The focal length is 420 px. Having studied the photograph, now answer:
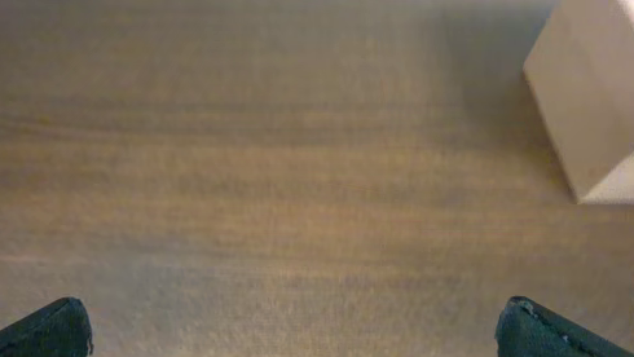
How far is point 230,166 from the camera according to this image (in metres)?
0.304

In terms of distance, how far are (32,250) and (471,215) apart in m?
0.290

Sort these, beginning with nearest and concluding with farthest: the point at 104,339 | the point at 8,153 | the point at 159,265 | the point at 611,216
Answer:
the point at 104,339 < the point at 159,265 < the point at 611,216 < the point at 8,153

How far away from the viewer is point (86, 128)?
32.2 cm

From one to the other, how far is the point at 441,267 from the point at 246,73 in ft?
0.724

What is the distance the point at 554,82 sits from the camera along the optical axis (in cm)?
31.1

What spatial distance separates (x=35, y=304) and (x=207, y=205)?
118 millimetres

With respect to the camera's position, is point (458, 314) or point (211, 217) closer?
point (458, 314)

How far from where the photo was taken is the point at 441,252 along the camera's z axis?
269mm

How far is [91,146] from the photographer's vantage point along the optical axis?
312 millimetres

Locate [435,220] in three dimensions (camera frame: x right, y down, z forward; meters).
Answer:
(0.078, 0.028, 0.281)

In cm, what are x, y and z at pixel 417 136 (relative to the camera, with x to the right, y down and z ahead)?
(7.5, -3.2, 31.9)

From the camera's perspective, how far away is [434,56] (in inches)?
14.50

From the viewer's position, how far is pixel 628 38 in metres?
0.240

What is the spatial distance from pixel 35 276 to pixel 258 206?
147 millimetres

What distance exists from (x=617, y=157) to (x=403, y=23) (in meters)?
0.216

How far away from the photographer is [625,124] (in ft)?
0.795

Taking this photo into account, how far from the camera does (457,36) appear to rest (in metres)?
0.382

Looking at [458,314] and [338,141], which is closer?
[458,314]

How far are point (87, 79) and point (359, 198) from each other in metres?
0.256

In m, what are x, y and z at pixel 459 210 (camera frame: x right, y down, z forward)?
(0.095, 0.021, 0.286)

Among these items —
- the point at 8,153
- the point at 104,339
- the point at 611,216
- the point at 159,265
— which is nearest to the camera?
the point at 104,339
